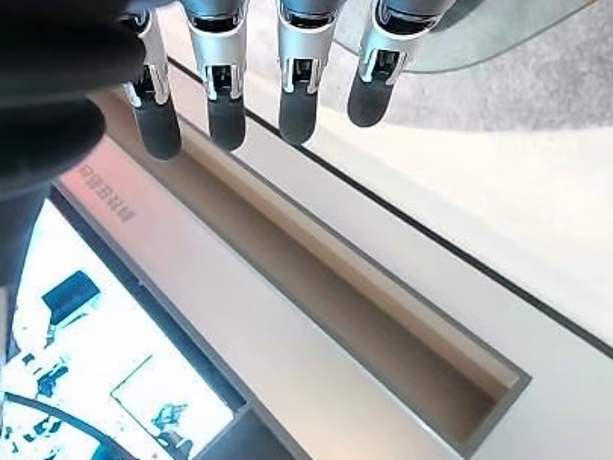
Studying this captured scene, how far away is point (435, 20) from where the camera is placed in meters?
0.134

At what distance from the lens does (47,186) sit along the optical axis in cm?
5.8

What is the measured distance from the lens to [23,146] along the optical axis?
0.169 feet

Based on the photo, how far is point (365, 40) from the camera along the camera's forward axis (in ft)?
0.540

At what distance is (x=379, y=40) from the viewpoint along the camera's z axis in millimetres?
154

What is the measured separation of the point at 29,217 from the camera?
5.9cm

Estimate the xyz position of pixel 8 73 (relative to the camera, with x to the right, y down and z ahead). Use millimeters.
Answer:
(-29, -15, 45)

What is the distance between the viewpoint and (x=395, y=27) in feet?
0.463

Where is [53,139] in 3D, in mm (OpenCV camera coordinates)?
(-30, -11, 55)

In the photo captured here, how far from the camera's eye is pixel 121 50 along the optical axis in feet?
0.190

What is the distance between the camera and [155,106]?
0.526 feet
